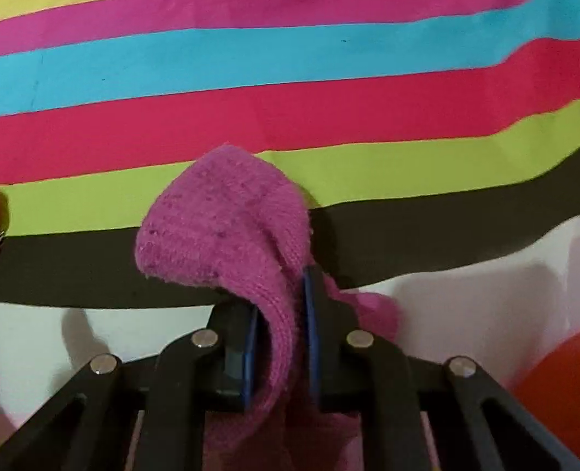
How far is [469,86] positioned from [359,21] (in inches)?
4.21

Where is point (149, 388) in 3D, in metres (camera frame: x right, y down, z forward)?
(-0.029, 0.033, 0.062)

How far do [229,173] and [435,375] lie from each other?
0.309 feet

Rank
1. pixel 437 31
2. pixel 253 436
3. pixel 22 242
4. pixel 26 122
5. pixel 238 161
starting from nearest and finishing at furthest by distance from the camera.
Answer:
pixel 253 436, pixel 238 161, pixel 22 242, pixel 26 122, pixel 437 31

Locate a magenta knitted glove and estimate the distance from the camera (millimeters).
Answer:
(226, 228), 101 millimeters

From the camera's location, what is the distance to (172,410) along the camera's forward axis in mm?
57

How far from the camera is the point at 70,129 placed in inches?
7.67

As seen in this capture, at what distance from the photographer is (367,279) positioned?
143 millimetres

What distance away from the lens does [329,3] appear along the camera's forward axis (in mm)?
234

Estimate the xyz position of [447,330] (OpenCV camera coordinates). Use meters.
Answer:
(0.067, 0.042, 0.129)

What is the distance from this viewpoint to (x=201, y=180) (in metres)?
0.114

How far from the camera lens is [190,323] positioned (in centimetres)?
13.4

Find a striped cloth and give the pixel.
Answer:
[280,64]

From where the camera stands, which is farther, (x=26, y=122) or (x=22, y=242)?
(x=26, y=122)

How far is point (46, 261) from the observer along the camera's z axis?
0.145 m

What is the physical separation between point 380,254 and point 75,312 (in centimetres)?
14.5

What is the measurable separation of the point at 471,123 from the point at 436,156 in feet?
0.161

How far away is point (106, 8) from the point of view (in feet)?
0.677
